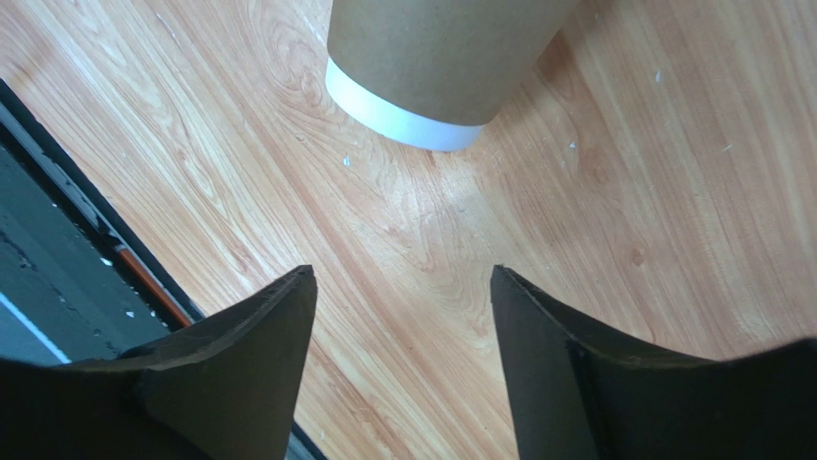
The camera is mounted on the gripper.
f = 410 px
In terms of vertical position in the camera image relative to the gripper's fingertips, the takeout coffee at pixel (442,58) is further up.
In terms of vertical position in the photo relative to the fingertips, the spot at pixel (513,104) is further up.
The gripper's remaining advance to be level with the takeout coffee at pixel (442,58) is 3 cm.
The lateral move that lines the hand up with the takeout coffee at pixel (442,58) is 1 cm to the right.
